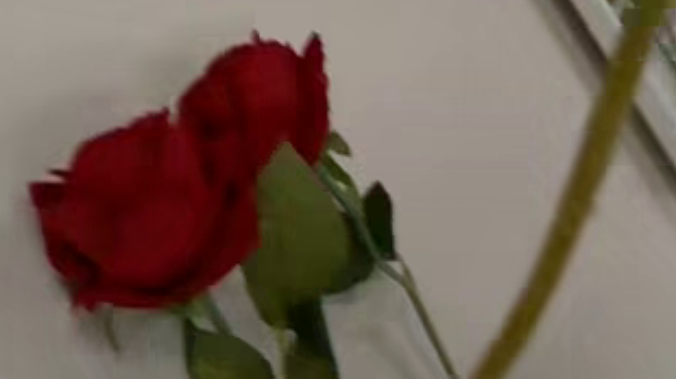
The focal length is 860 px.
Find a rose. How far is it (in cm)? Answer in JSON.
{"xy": [145, 214], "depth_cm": 31.4}
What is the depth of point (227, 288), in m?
0.398
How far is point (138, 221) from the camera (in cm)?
31.3
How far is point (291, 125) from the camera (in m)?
0.383
